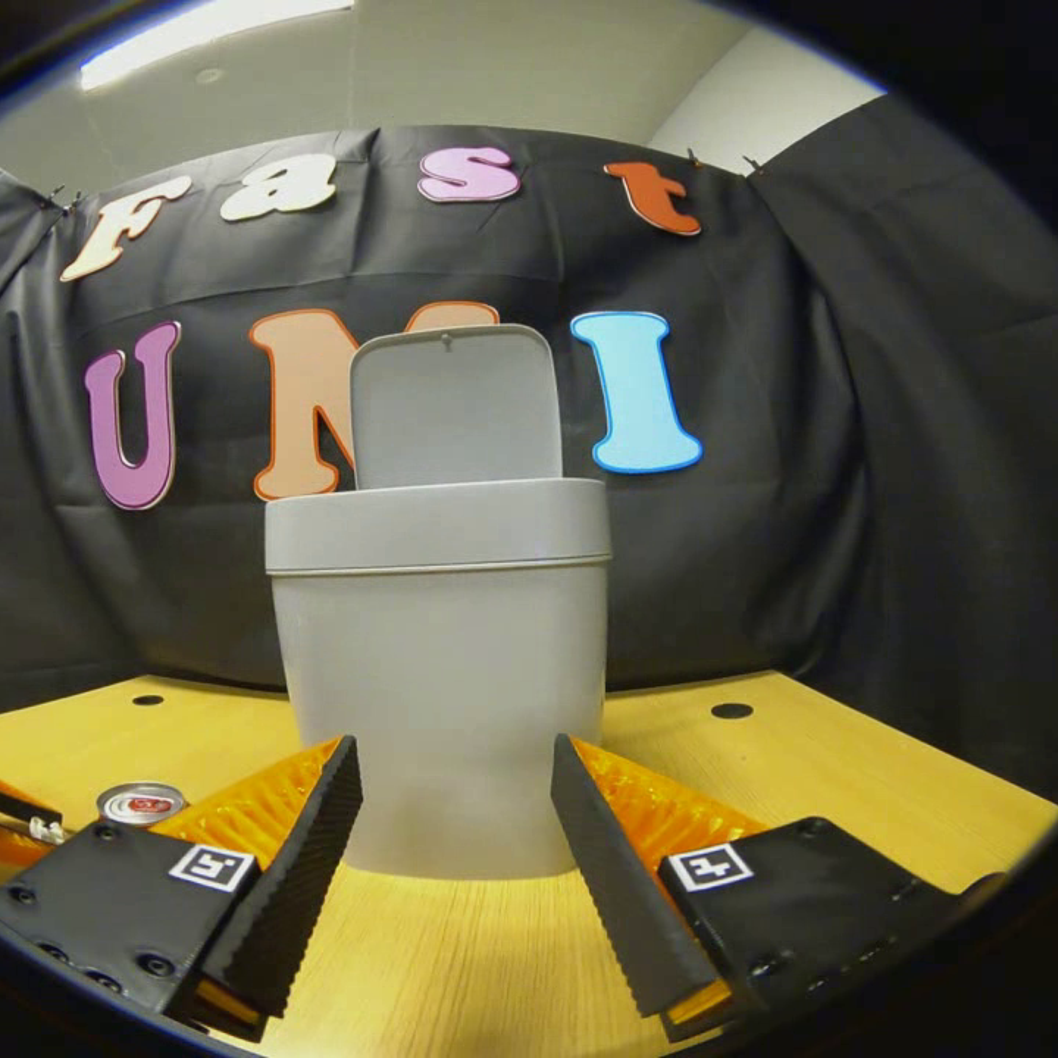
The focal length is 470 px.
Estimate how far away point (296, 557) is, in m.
0.237
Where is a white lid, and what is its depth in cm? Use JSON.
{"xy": [473, 523], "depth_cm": 22.7}
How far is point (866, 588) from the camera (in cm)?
57.4
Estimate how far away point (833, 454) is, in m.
0.570
